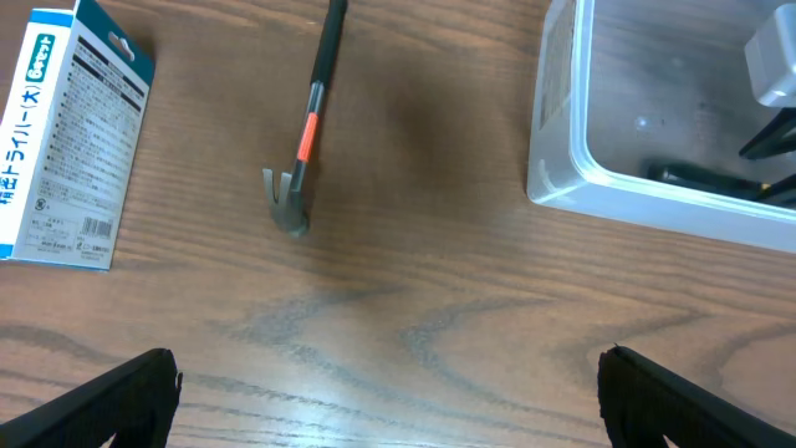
**Relative to the gripper, how far over to the left or right is the hammer at x=286, y=199? Measure in inches.**
2.8 inches left

**What is the distance that the fingertips are from the box at x=72, y=117? Measure in inches.**
Approx. 9.2 inches

